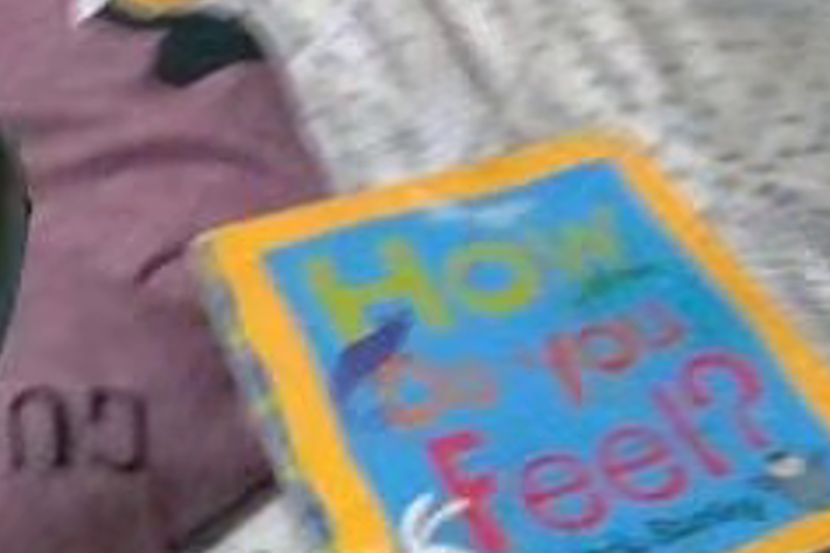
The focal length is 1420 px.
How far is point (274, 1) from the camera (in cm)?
62.8
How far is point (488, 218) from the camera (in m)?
0.495
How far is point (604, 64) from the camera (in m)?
0.561
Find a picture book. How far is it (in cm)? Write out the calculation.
Pixel: (551, 397)
Opposite edges: (287, 483), (772, 299)
Size in the image = sqrt((772 - 287)**2 + (483 - 299)**2) = 519 px
True size ~ 16.7 cm
Distance = focal length * true size / size in the image = 1420 * 16.7 / 519 = 45.7 cm
